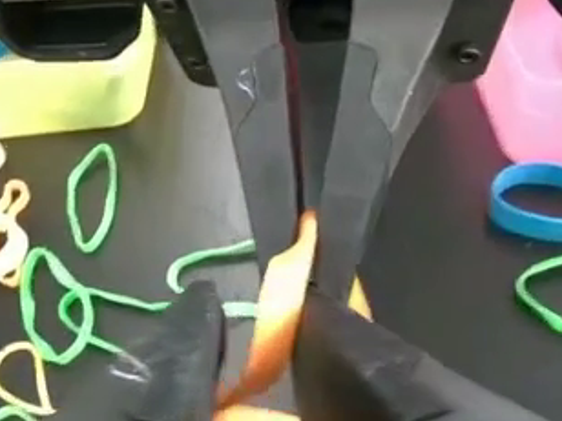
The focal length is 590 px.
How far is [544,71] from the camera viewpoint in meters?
0.389

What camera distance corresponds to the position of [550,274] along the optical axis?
0.983 ft

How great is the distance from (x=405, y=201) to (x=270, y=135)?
0.237m

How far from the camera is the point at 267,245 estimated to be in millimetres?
107

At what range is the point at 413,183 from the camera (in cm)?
34.4

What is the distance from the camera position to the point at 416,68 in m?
0.108

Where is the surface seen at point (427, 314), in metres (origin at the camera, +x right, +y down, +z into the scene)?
(0.068, 0.049, 0.291)

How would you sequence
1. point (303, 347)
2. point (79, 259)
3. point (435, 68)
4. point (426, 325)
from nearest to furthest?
1. point (303, 347)
2. point (435, 68)
3. point (426, 325)
4. point (79, 259)

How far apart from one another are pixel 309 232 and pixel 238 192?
246mm

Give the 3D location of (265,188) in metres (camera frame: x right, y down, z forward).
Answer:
(-0.003, -0.004, 0.108)

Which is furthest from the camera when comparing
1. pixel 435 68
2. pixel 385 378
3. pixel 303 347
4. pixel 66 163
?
pixel 66 163

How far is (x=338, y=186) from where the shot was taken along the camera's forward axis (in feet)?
0.351

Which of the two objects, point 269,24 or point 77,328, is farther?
point 77,328

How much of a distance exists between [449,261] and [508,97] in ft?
0.305

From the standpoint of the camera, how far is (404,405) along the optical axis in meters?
0.065

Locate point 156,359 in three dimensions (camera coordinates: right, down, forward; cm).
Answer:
(-1.5, 1.8, 7.1)

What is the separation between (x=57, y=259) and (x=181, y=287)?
7.6 centimetres

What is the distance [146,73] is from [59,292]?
0.579ft

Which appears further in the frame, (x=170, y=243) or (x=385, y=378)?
(x=170, y=243)

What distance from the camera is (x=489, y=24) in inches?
4.95

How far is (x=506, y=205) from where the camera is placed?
310 millimetres

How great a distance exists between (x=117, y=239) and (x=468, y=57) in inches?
9.73

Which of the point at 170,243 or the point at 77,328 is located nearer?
the point at 77,328
